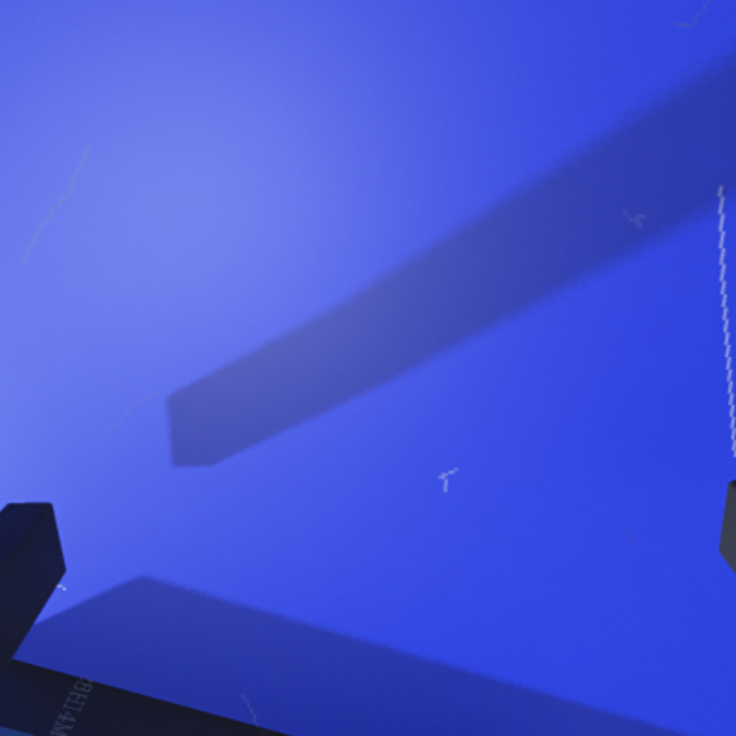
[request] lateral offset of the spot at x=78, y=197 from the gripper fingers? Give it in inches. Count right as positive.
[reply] -2
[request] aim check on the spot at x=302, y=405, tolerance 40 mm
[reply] yes
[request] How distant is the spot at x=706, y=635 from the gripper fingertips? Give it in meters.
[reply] 0.07
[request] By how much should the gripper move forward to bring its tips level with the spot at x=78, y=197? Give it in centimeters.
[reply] 2
